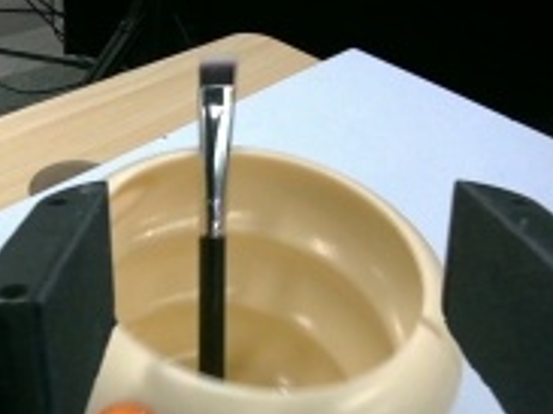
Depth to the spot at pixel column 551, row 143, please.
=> 44 centimetres
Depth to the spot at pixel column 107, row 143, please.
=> 39 centimetres
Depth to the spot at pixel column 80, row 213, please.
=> 9 centimetres
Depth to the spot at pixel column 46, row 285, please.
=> 7 centimetres
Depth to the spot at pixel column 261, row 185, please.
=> 19 centimetres
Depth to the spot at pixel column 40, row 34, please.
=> 191 centimetres
